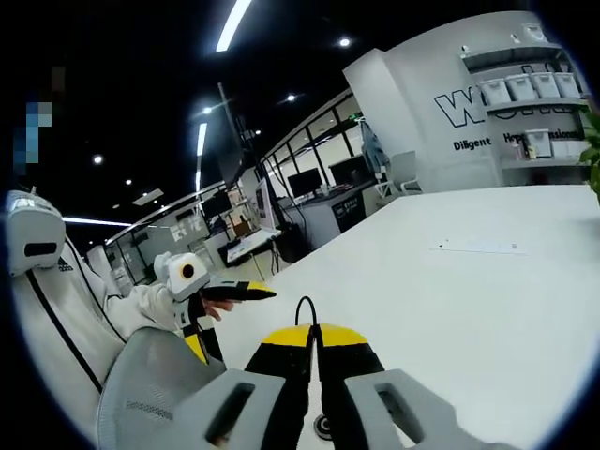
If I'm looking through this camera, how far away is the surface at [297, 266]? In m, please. Approximately 0.717 metres
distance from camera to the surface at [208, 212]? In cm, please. Approximately 339.3 centimetres
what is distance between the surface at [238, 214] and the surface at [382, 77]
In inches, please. Approximately 151.8 inches
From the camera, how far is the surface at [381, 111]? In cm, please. Approximately 212.5 centimetres
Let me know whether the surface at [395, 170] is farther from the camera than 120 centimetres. Yes
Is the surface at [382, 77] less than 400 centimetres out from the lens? Yes
